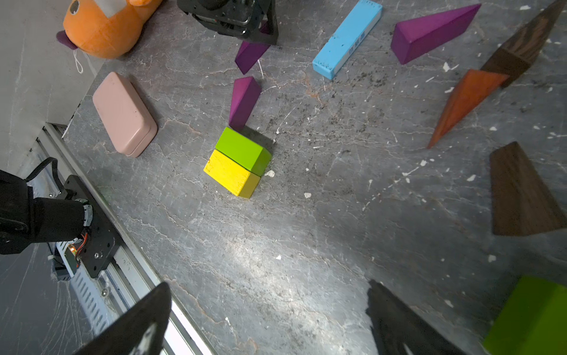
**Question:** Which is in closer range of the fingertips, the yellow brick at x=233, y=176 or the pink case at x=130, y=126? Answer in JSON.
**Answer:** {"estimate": "yellow brick"}

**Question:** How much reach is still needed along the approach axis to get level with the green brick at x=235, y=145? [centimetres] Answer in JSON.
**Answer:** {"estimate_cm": 16}

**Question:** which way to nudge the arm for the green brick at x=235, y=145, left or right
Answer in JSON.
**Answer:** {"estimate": "left"}

